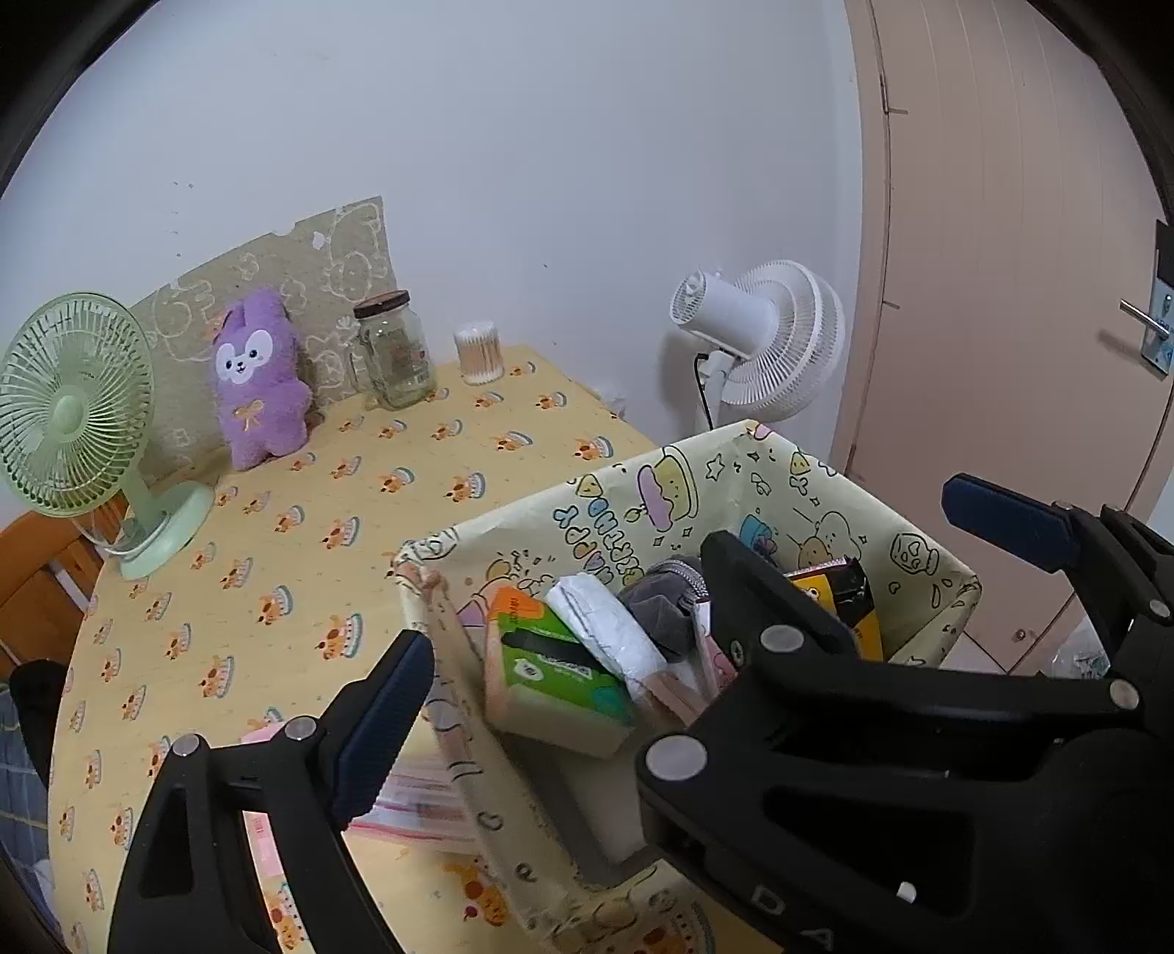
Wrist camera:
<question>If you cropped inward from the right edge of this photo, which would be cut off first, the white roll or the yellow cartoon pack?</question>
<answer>the yellow cartoon pack</answer>
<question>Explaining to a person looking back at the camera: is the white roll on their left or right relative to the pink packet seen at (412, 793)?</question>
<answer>left</answer>
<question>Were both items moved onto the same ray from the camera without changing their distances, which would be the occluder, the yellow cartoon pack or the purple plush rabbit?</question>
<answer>the yellow cartoon pack</answer>
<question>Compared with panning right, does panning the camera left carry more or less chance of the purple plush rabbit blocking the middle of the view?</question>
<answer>more</answer>
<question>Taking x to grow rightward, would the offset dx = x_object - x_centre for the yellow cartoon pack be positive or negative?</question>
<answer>positive</answer>
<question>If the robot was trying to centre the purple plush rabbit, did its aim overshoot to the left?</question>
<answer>no</answer>
